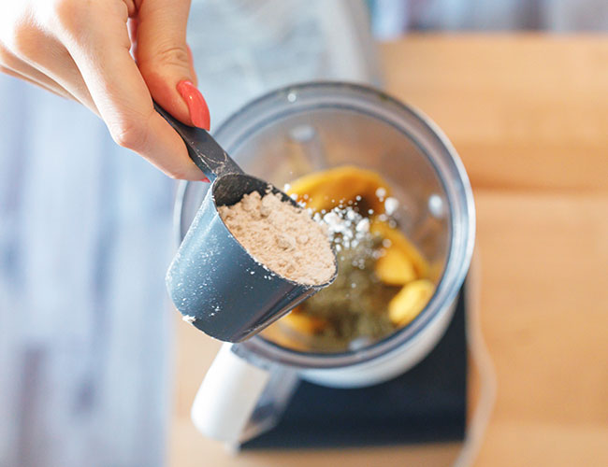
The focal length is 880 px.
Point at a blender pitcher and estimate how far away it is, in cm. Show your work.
Position in the image: (422, 217)
Opposite edges: (237, 444), (388, 96)
Size in the image = √((388 - 237)² + (444 - 96)²) = 379 px
Physical size ≈ 18.8 cm
Depth = focal length · physical size / size in the image = 880 · 18.8 / 379 = 43.7 cm
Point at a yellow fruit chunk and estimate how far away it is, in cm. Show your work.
Position in the image: (340, 189)
Opposite edges: (289, 188), (389, 189)
Size in the image = √((389 - 289)² + (189 - 188)²) = 100 px
Physical size ≈ 4.9 cm
Depth = focal length · physical size / size in the image = 880 · 4.9 / 100 = 43.1 cm
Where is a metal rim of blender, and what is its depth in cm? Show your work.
Position in the image: (441, 291)
Opposite edges: (340, 81), (382, 353)
Size in the image = √((382 - 340)² + (353 - 81)²) = 275 px
Physical size ≈ 12.7 cm
Depth = focal length · physical size / size in the image = 880 · 12.7 / 275 = 40.6 cm
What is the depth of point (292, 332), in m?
0.441
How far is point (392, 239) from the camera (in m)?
0.449
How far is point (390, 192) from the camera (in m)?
0.449
